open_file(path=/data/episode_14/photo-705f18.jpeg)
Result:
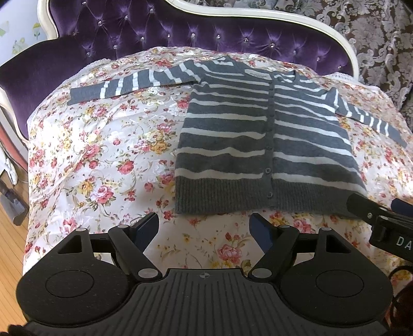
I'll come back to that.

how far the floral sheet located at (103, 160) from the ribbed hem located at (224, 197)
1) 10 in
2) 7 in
2) 7 in
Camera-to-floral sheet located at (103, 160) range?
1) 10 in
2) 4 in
1) 10 in
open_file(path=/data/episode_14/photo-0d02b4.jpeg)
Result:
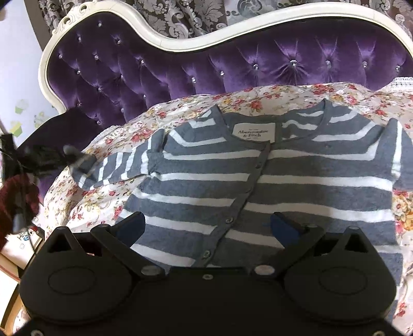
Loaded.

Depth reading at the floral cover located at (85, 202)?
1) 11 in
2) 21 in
1) 11 in
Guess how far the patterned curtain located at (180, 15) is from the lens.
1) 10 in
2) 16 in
2) 16 in
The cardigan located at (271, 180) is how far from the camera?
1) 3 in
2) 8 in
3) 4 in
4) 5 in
2) 8 in
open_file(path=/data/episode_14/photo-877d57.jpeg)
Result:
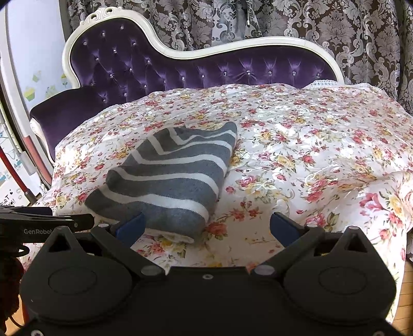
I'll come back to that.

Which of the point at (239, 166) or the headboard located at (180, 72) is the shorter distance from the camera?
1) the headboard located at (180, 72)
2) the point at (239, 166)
2) the point at (239, 166)
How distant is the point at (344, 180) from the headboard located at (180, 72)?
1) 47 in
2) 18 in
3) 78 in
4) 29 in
4) 29 in
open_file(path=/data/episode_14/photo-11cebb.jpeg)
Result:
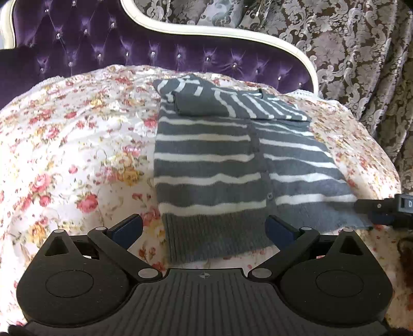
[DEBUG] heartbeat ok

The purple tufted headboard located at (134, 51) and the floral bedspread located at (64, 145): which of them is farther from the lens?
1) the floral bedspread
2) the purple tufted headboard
2) the purple tufted headboard
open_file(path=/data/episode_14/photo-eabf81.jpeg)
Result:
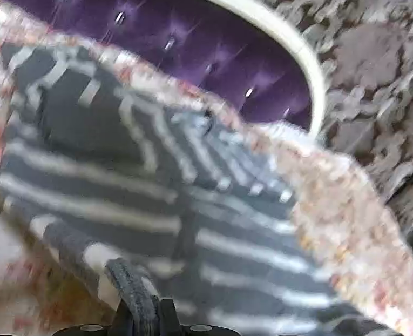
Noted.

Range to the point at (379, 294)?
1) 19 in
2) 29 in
1) 19 in
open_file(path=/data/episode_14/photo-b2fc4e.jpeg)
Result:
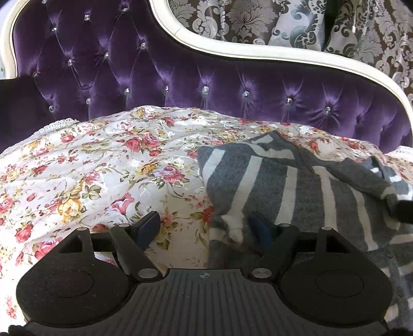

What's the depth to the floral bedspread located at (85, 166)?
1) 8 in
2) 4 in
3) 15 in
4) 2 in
1) 8 in
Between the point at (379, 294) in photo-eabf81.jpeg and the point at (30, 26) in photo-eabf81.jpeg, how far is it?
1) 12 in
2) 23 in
2) 23 in
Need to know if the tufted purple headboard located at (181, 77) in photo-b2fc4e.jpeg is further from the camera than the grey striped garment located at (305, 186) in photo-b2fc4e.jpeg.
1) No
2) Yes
2) Yes
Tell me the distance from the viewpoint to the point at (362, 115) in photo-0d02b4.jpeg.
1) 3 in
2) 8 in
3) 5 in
2) 8 in
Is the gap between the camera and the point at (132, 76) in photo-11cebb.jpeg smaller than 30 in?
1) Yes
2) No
1) Yes
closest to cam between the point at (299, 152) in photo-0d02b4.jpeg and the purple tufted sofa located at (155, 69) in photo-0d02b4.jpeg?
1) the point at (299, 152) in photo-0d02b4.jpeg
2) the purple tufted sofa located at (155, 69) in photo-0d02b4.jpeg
1) the point at (299, 152) in photo-0d02b4.jpeg
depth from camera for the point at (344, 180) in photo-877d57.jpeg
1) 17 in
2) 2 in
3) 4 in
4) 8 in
4) 8 in
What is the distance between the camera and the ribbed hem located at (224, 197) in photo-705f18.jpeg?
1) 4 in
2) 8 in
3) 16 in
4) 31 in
2) 8 in
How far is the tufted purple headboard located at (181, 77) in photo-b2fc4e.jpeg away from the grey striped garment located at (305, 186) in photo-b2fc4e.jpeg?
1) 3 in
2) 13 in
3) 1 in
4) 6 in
2) 13 in
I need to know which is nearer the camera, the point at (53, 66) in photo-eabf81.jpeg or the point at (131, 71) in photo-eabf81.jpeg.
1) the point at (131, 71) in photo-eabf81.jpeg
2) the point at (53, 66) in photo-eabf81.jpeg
2) the point at (53, 66) in photo-eabf81.jpeg
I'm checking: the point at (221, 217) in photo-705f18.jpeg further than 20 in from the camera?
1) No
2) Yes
1) No
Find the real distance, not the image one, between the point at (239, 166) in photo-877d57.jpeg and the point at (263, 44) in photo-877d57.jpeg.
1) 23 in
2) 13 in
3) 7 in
1) 23 in
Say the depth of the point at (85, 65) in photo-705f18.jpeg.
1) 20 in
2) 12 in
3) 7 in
1) 20 in
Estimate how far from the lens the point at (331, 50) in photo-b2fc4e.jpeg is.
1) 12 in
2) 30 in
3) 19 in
1) 12 in
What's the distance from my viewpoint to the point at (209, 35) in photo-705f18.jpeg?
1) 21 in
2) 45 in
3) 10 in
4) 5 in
1) 21 in
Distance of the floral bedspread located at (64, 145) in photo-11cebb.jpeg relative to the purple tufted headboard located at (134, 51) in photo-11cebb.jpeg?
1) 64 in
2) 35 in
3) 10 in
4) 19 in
4) 19 in
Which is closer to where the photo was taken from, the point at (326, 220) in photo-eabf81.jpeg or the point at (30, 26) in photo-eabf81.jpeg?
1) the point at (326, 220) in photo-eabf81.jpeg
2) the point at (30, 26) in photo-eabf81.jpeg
2) the point at (30, 26) in photo-eabf81.jpeg
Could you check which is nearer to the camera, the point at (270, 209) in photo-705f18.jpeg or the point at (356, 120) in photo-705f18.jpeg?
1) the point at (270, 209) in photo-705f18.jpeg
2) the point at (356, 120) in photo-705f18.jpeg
1) the point at (270, 209) in photo-705f18.jpeg
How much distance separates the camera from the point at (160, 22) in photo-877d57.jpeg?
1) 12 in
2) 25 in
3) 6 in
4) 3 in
2) 25 in
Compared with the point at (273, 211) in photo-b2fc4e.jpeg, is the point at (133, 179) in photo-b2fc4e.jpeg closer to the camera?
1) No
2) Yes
1) No
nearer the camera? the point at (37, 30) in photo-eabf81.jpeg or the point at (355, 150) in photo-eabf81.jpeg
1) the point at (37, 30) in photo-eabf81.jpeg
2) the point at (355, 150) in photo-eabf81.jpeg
1) the point at (37, 30) in photo-eabf81.jpeg
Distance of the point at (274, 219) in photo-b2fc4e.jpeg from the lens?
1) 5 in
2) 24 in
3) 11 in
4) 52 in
1) 5 in
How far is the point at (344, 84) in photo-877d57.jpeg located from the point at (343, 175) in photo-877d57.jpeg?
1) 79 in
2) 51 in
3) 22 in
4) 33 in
3) 22 in
